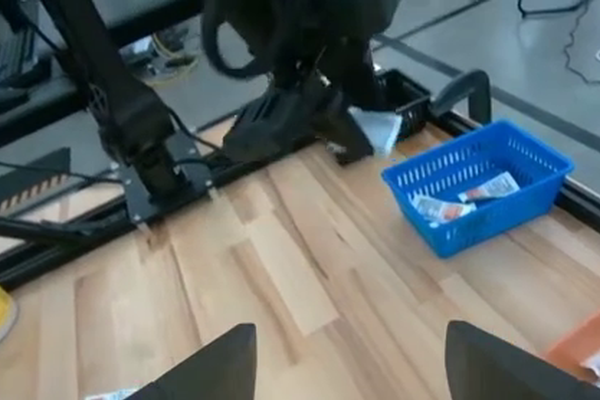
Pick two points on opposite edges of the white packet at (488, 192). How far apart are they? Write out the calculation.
Real size ≈ 5.4 cm
Endpoints: (471, 201), (514, 179)
Apparent size = √((514 - 471)² + (201 - 179)²) = 48 px
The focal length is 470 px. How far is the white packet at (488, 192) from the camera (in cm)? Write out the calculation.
Depth = focal length · real size / apparent size = 470 · 5.4 / 48 = 52.9 cm
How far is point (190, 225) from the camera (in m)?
0.626
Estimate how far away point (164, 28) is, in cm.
99.7
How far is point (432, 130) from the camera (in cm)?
62.2
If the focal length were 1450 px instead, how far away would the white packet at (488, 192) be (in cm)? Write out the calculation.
Depth = focal length · real size / apparent size = 1450 · 5.4 / 48 = 163.1 cm
